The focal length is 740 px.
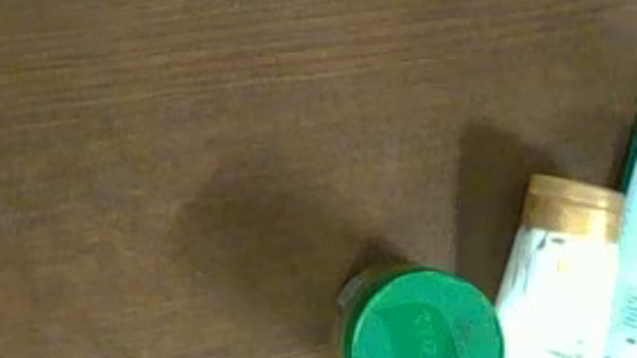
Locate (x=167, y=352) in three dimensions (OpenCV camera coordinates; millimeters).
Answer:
(-77, 87, 389)

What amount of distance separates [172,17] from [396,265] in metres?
0.180

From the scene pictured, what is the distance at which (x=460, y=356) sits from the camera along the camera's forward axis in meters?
0.319

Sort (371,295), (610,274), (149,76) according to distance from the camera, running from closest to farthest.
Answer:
(371,295) → (610,274) → (149,76)

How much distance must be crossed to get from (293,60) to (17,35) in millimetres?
150

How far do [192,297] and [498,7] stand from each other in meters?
0.234

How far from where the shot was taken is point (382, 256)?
15.83 inches

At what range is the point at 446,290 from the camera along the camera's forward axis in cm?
31.9

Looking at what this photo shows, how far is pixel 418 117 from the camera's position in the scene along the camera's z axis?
1.345 ft

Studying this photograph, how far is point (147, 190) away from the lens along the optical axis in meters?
0.394

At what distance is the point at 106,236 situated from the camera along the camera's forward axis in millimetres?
390

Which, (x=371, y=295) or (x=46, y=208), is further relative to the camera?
(x=46, y=208)

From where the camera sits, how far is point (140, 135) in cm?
39.6

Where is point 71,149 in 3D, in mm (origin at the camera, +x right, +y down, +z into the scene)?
(-130, -16, 392)

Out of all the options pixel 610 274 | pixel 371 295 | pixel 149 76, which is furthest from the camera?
pixel 149 76

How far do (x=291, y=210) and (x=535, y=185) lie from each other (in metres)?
0.128

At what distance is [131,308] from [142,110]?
0.339 feet

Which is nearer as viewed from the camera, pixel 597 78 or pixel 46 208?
pixel 46 208

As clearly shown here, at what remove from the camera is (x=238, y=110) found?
1.318 feet

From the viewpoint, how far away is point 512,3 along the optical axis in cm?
42.0

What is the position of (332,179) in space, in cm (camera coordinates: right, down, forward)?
(0.7, -0.1, 40.3)

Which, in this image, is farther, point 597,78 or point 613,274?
point 597,78

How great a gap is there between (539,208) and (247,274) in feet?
0.504
